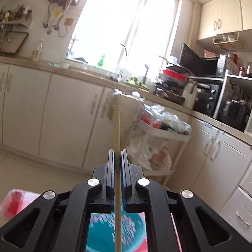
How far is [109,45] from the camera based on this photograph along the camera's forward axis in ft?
4.518

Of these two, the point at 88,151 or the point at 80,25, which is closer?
the point at 88,151

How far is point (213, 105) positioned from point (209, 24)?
1100 mm

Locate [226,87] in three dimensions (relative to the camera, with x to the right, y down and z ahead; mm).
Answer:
(911, -322, 1007)

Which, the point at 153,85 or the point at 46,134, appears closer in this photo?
the point at 46,134

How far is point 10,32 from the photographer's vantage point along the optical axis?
0.883 m

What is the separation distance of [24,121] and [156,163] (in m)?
1.061

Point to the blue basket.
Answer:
(111, 238)

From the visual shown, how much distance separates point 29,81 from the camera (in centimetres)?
79.0

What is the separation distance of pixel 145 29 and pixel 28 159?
1.859m

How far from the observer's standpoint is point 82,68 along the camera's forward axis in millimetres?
1329

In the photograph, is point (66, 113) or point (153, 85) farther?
point (153, 85)

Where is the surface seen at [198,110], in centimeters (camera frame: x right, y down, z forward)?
(70.2, -13.7, 124.5)

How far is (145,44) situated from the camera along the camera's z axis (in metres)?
1.468

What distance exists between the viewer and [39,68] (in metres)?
0.778

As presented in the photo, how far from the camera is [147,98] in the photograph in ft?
3.318

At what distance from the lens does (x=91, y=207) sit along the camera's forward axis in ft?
0.227

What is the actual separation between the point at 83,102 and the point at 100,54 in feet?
2.509
